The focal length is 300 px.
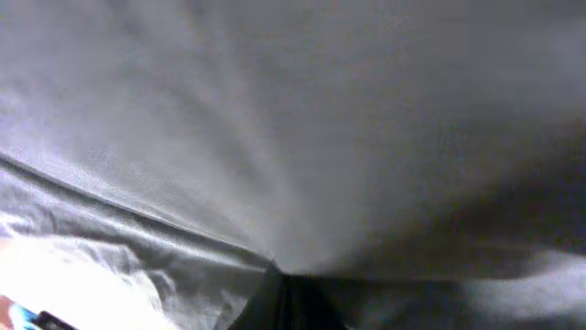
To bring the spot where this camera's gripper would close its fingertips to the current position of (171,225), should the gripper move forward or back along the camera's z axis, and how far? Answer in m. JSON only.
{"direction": "forward", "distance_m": 0.026}

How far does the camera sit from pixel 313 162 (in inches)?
2.91

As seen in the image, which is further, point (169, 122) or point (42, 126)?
point (42, 126)

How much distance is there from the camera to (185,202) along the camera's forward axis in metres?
0.108

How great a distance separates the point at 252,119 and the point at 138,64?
0.035m

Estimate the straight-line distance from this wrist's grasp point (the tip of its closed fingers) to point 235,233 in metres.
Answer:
0.024

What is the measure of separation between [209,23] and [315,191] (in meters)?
0.047

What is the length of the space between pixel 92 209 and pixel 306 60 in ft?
0.428

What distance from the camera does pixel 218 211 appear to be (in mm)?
103

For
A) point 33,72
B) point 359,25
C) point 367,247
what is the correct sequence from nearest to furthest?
1. point 359,25
2. point 367,247
3. point 33,72

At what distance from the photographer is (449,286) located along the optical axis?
0.077 meters

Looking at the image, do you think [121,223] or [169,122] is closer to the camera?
[169,122]

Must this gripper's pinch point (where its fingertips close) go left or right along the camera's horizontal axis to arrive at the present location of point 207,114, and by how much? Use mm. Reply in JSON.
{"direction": "left", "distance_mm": 22}

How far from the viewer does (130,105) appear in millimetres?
91

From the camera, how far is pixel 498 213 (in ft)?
0.201

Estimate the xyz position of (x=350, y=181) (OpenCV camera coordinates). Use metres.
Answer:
(0.015, 0.004, 0.072)

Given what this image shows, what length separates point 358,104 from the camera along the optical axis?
0.202 ft

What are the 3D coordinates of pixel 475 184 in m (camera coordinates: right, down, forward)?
(0.038, 0.004, 0.060)

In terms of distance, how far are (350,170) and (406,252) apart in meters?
0.027

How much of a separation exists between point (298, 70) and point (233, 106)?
21mm

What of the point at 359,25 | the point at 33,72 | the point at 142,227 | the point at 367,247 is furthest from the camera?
the point at 142,227

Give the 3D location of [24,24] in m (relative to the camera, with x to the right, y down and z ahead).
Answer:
(-0.081, -0.042, 0.089)

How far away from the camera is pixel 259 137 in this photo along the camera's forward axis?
0.077 meters

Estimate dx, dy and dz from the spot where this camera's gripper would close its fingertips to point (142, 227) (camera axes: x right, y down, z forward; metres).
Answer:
(-0.063, -0.007, 0.032)

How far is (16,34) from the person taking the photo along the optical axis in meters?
0.094

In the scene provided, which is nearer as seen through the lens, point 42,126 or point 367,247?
point 367,247
